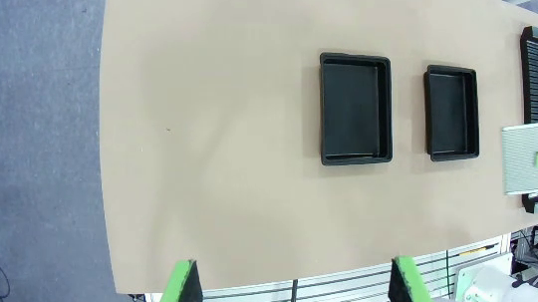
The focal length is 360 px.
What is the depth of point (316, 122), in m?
0.618
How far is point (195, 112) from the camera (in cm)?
55.5
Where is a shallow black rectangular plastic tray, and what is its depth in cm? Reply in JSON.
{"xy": [356, 81], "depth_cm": 63.6}
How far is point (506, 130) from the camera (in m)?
0.469
